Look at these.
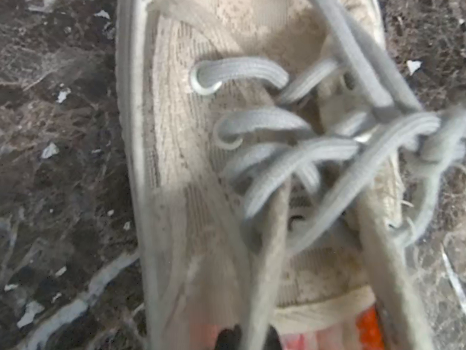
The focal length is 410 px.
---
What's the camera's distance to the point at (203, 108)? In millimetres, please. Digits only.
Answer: 110
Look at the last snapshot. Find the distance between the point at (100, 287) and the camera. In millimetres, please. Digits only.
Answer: 151
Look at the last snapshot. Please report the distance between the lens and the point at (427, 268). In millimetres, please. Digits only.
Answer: 179
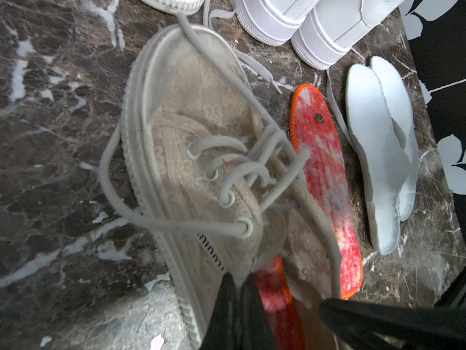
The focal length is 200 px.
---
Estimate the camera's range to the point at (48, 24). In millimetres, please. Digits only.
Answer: 129
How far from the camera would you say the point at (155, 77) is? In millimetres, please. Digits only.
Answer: 110
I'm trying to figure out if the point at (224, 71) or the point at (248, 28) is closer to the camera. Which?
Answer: point at (224, 71)
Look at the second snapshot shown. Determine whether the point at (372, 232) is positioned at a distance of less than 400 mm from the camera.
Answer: yes
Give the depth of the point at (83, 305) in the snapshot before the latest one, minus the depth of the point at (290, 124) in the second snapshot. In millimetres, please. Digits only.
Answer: -76
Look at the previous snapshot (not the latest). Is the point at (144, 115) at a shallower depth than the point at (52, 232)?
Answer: yes
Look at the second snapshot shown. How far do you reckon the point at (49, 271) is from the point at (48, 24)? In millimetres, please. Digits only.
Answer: 148
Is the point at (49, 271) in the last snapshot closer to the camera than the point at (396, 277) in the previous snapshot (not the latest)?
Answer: no
